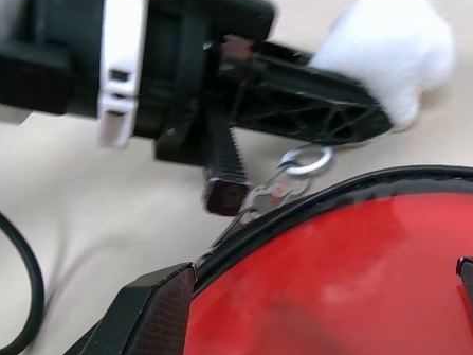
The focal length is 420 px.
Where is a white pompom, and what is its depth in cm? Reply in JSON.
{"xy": [390, 42], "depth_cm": 15.2}
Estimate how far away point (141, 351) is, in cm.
6.8
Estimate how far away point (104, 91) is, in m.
0.120
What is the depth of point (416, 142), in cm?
16.7
